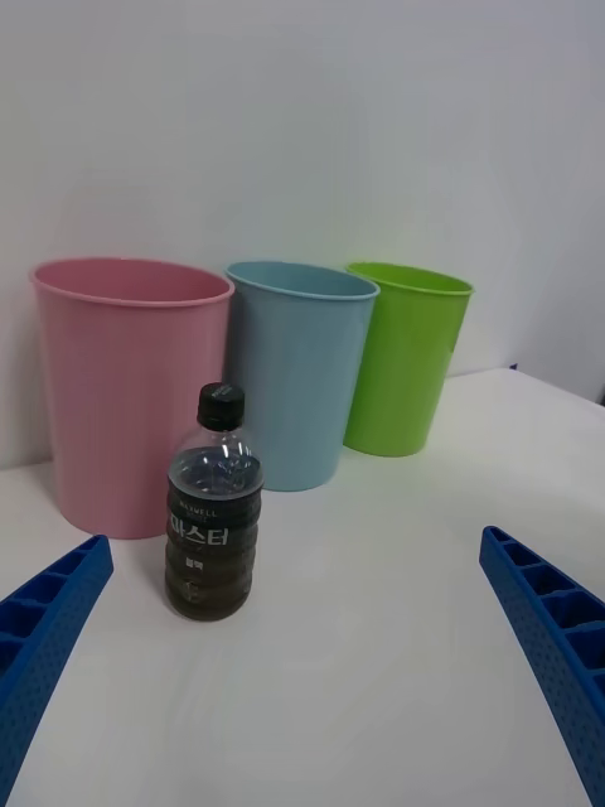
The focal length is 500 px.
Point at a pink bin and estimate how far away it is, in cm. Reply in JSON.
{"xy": [125, 368], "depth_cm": 37.3}
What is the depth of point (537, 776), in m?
0.294
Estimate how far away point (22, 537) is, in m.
0.432
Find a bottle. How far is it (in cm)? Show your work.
Location: (213, 488)
Endpoints: (168, 499), (260, 503)
Size in the image = √((260 - 168)² + (503 - 499)²) = 92 px
Physical size ≈ 6.4 cm
Distance = focal length · physical size / size in the image = 500 · 6.4 / 92 = 34.8 cm
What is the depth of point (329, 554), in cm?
46.5
